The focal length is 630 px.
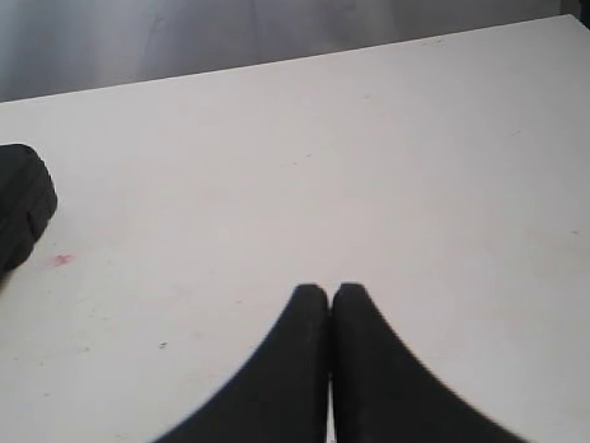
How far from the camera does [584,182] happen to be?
433mm

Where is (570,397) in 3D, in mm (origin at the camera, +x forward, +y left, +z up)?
(306, -134, -85)

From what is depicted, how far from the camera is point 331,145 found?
0.523m

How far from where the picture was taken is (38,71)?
0.866 m

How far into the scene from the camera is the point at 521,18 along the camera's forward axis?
80.6 cm

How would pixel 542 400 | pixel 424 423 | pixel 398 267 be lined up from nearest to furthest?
pixel 424 423, pixel 542 400, pixel 398 267

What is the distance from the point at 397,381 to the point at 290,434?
1.9cm

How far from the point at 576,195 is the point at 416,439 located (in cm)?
40.1

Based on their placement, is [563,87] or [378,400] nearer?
[378,400]

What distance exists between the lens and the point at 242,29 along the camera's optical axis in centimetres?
81.3

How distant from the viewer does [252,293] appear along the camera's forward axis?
1.303 ft

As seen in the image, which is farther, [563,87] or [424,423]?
[563,87]

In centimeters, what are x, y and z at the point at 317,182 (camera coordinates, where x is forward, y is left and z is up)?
(48.2, -1.7, 3.0)

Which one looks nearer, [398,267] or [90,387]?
[90,387]

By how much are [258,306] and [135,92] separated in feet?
1.197

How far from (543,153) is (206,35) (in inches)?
19.85

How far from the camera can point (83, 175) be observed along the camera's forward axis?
543 mm

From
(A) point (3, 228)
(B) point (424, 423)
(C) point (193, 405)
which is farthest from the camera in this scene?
(A) point (3, 228)

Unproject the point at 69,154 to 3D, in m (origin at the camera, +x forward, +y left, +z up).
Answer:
(0.575, 0.203, 0.061)

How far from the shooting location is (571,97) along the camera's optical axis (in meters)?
0.525

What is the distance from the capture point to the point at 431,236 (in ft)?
1.356

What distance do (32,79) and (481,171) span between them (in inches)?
26.18

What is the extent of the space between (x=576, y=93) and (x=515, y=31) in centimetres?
15.0
